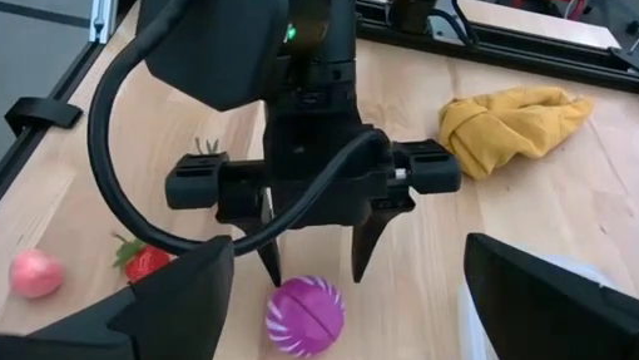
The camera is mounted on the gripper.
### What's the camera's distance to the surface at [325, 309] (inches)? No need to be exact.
11 in

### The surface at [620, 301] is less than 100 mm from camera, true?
yes

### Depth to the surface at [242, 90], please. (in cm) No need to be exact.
15 cm

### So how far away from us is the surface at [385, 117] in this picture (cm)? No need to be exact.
46 cm

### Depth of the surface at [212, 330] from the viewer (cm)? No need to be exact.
9 cm

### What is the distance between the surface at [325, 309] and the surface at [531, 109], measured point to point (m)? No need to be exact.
0.31 m

